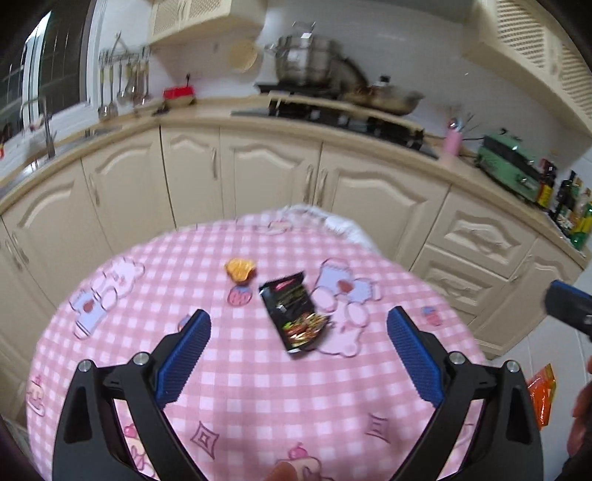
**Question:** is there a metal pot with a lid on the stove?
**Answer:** yes, there is

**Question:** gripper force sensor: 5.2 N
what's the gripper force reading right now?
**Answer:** 5.2 N

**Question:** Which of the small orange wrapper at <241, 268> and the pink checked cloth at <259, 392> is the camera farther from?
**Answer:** the small orange wrapper

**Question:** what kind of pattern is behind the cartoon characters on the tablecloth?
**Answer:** pink and white checks

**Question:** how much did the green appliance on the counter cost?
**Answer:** can't tell from the photo

